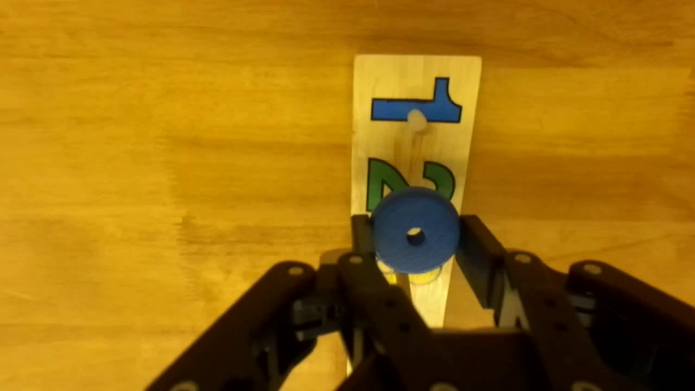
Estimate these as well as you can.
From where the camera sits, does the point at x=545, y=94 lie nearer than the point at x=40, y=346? yes
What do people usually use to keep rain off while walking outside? An umbrella
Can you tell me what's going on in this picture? A black gripper is holding a round blue piece with a hole in its middle over a narrow wooden board painted with colourful numbers, on a wooden surface.
